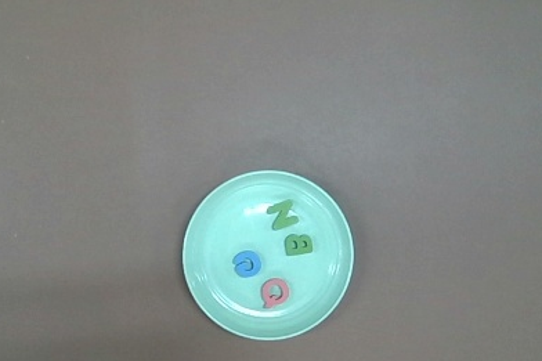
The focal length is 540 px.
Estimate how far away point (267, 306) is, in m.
0.64
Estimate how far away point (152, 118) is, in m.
0.63
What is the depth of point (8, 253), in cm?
64.7
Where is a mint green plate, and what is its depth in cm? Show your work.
Pixel: (270, 245)
Edges: (183, 255), (353, 255)
Size in pixels = 353 - 183 = 170 px
True size ≈ 19.7 cm
Distance from the camera = focal length * true size / size in pixels = 540 * 19.7 / 170 = 62.6 cm
